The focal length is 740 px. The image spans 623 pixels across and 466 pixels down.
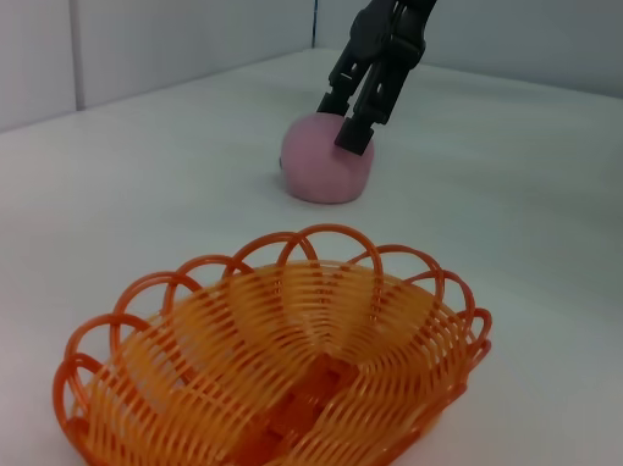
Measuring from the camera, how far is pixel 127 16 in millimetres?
580

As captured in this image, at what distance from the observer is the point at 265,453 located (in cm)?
24.4

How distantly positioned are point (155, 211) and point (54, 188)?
0.066 m

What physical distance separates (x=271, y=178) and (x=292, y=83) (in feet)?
0.814

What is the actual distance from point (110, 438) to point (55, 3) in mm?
389

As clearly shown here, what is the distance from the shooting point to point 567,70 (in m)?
0.756

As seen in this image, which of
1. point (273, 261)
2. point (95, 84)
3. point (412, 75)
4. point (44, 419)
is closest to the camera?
point (44, 419)

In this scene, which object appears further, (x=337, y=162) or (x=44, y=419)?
(x=337, y=162)

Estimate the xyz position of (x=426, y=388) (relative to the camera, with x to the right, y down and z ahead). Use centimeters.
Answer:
(4.2, 5.7, 27.0)

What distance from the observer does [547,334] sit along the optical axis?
0.329 metres

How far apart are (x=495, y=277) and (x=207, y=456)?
19.3 cm

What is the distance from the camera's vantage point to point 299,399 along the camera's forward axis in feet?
0.889

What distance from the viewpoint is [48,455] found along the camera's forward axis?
0.808 feet

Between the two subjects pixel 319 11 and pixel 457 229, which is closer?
pixel 457 229

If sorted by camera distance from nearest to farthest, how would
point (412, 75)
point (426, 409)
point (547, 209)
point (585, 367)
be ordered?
point (426, 409), point (585, 367), point (547, 209), point (412, 75)

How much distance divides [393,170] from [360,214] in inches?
3.23

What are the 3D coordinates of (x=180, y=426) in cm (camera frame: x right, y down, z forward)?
(-4.3, 6.3, 24.6)

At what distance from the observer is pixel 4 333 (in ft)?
1.005

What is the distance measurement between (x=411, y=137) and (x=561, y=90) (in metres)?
0.252

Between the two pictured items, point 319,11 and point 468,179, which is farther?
point 319,11

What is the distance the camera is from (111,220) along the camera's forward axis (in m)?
0.409

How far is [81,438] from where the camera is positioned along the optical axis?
20.3 centimetres

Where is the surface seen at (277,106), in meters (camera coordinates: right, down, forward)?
(-0.028, -0.107, 0.627)
